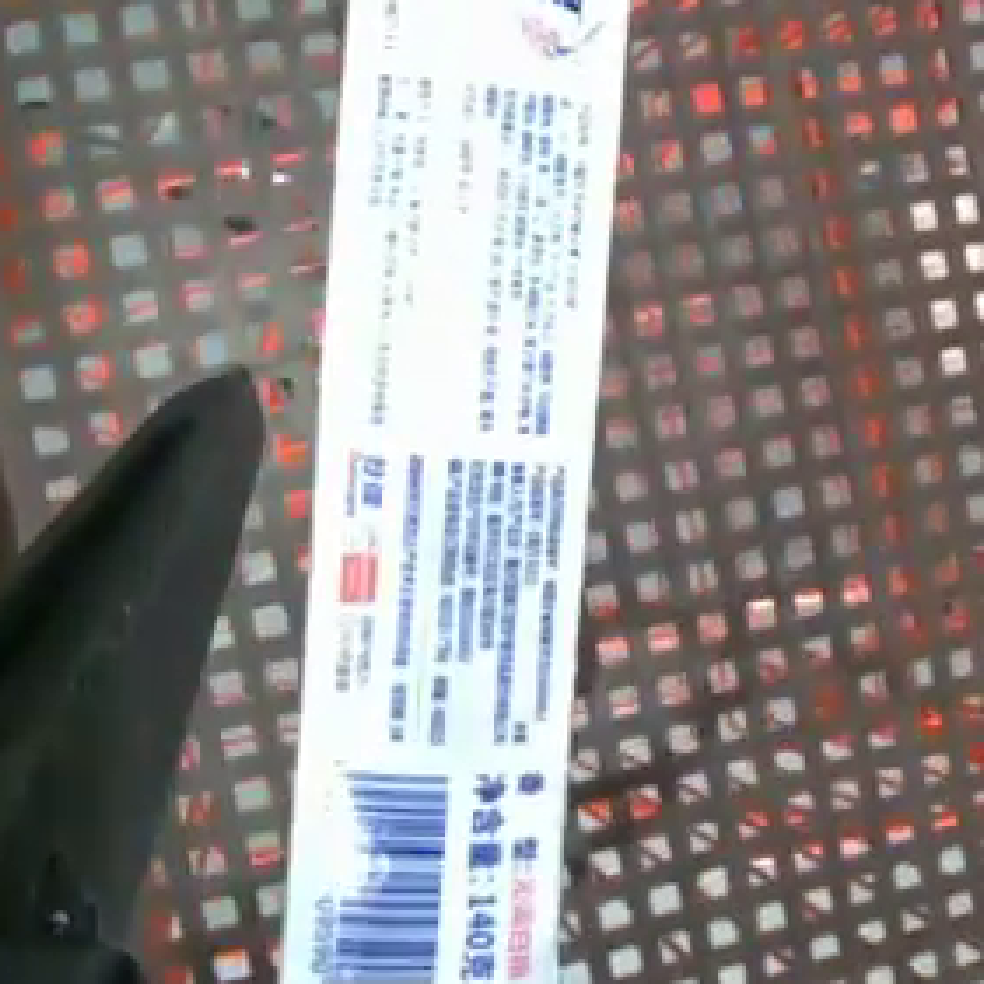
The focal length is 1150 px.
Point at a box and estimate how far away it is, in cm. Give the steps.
Location: (453, 414)
Endpoints: (320, 419), (592, 438)
Apparent size = √((592 - 320)² + (438 - 419)²) = 273 px
Physical size ≈ 4.1 cm
Depth = focal length · physical size / apparent size = 1150 · 4.1 / 273 = 17.3 cm
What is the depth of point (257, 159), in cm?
23.0
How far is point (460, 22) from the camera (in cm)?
17.6
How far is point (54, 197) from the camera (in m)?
0.22
